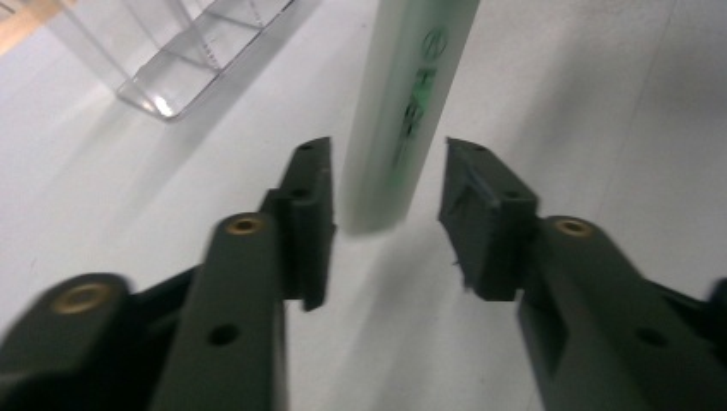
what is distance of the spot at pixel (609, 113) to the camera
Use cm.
17.1 cm

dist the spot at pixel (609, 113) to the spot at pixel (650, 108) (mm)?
18 mm

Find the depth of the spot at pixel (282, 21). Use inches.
9.5 in

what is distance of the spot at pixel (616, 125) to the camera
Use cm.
16.8 cm

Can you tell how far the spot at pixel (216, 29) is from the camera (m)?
0.245 m

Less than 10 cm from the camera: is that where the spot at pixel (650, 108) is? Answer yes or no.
no

